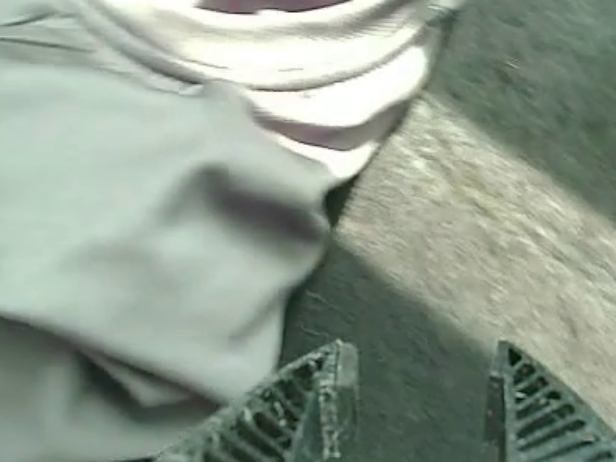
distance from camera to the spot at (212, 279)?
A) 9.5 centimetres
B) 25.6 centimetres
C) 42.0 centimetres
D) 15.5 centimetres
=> B
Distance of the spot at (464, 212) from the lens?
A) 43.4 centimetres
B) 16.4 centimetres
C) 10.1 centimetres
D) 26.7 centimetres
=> D
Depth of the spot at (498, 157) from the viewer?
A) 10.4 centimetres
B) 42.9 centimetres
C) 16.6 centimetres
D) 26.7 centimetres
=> D
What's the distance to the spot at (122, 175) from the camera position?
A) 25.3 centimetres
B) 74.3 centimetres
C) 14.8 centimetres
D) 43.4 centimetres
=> A
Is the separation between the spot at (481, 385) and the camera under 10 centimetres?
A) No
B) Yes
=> A
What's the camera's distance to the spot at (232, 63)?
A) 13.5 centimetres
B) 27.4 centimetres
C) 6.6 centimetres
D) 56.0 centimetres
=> B
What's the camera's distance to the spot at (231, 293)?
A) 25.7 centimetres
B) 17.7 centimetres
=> A
